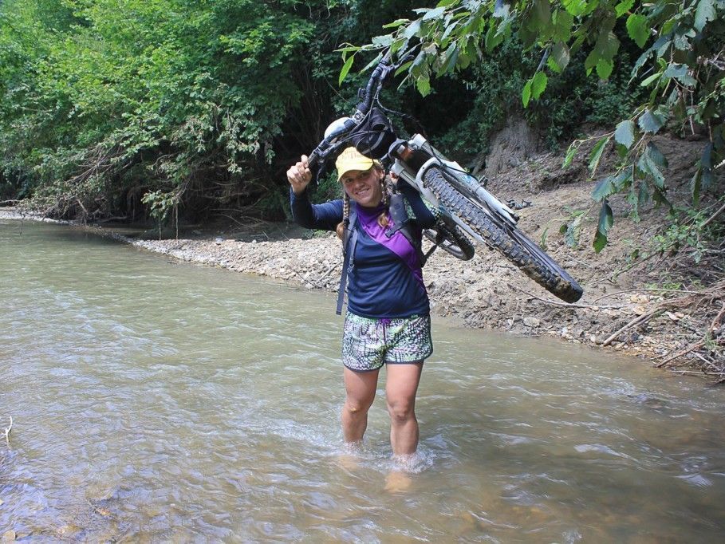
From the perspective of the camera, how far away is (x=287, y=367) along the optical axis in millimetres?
5625

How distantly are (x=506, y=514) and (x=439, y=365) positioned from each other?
2.59 metres

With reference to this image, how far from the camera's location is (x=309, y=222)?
11.4 feet

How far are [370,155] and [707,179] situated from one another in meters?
1.76

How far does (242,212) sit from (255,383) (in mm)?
12949

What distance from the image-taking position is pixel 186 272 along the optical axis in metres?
11.2

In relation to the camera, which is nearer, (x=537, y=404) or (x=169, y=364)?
(x=537, y=404)

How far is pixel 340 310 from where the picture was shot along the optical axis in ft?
11.7

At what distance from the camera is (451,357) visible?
5.95 metres

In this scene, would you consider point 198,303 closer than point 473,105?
Yes

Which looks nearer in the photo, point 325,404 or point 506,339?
point 325,404

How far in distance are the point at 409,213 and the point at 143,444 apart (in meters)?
2.39

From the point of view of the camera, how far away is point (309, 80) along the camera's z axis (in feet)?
51.0

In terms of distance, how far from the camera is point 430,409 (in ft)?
15.3

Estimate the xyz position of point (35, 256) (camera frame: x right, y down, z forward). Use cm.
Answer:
(-721, -34, 1268)

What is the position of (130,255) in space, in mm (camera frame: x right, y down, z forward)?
(-5400, -380, 13405)

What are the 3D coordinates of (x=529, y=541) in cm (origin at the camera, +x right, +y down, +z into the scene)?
(84, 135, 291)

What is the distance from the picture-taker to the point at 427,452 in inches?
153

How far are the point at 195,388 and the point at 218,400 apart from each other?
0.37 metres

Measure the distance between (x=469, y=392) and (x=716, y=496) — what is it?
6.76ft

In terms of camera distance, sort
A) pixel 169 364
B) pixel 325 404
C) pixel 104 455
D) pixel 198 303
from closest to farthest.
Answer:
pixel 104 455, pixel 325 404, pixel 169 364, pixel 198 303

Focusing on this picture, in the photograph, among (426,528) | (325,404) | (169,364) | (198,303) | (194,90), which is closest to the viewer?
(426,528)

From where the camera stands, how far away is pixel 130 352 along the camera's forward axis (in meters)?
5.94
